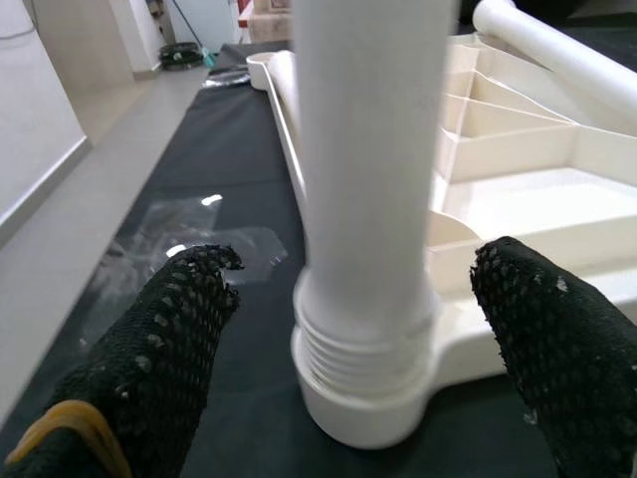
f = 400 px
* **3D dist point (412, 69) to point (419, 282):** 64 millimetres
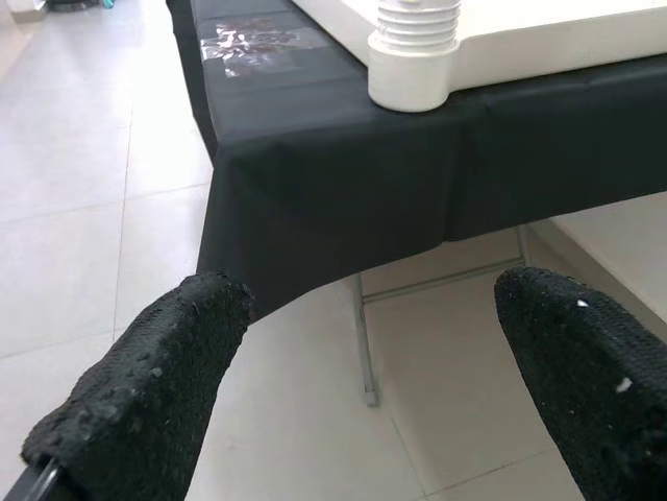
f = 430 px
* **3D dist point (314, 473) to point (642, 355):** 842 millimetres
